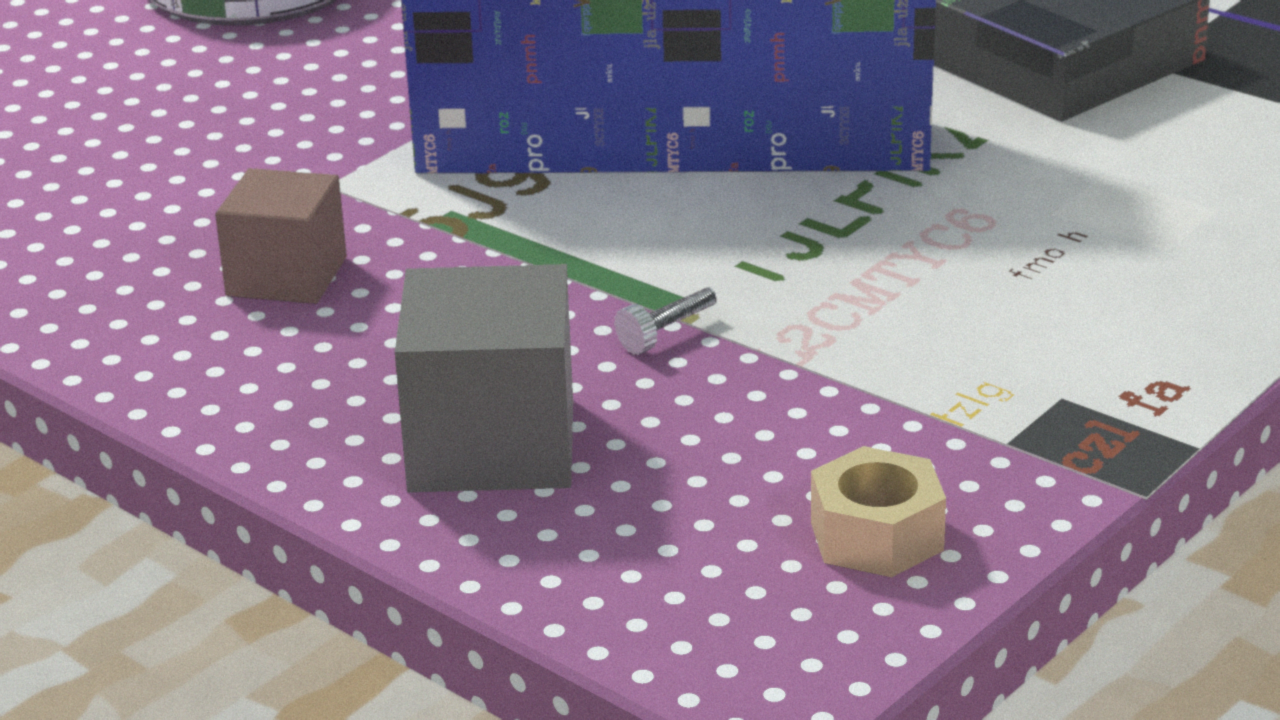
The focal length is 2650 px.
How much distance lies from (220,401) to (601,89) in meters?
0.178

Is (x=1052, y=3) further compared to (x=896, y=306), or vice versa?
(x=1052, y=3)

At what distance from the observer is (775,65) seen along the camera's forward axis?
0.860 m

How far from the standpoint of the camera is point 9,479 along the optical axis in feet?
7.391

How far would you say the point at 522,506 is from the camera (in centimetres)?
71.9

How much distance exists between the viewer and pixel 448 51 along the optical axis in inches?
33.95

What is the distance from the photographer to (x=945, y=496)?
0.718 metres

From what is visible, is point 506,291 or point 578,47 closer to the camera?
point 506,291

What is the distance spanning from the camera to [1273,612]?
2046mm

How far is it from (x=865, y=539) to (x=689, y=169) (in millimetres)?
230

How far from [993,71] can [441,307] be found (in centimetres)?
28.2

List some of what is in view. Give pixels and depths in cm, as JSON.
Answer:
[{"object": "bolt", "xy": [646, 323], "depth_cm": 77.6}, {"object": "nut", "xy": [877, 511], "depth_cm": 68.3}]

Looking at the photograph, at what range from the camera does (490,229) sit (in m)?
0.852

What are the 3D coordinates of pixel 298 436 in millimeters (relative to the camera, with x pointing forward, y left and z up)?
(752, 97, -22)

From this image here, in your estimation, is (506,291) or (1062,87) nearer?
(506,291)

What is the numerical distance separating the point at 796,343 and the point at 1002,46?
18.3cm

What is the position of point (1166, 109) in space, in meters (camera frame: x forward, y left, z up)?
(0.913, -0.181, 0.086)

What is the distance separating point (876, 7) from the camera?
848 mm
